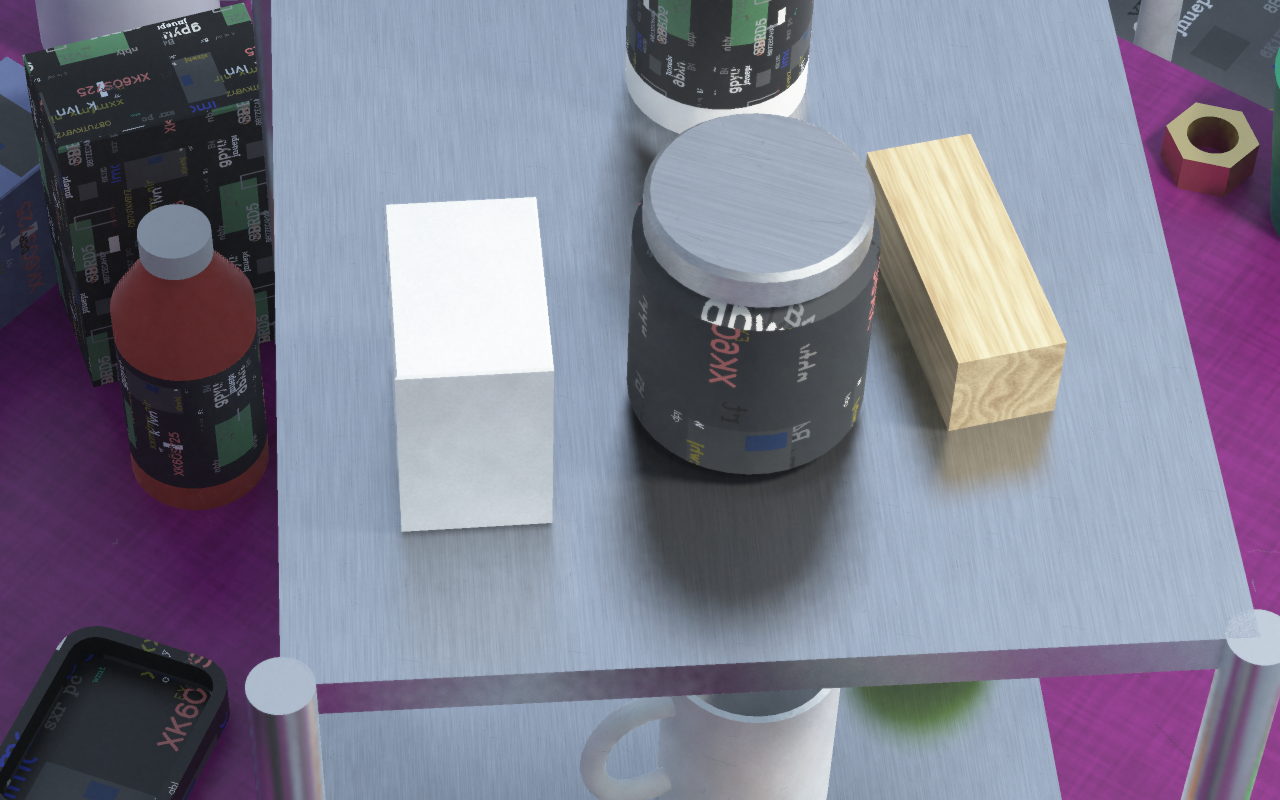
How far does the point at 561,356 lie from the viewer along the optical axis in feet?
3.63

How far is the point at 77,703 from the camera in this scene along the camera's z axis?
4.620 ft

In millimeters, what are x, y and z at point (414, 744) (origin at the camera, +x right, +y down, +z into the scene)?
(-91, 140, 1384)

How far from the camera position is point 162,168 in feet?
4.70

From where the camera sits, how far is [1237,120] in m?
1.62

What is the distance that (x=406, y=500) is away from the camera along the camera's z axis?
104.6 centimetres

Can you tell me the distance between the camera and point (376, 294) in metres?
1.12

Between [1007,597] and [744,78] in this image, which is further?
[744,78]

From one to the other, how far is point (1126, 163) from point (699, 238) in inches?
8.58

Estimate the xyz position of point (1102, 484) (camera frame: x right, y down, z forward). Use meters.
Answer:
(0.146, 0.027, 1.078)

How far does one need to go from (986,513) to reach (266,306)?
53.5 cm

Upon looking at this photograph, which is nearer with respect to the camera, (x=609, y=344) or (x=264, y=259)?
(x=609, y=344)

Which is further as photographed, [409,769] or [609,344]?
[409,769]

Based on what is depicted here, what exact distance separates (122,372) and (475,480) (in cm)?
42.4

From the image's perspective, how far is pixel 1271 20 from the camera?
8.900 ft

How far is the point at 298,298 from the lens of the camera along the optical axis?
1120 mm

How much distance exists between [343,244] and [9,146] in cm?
41.9
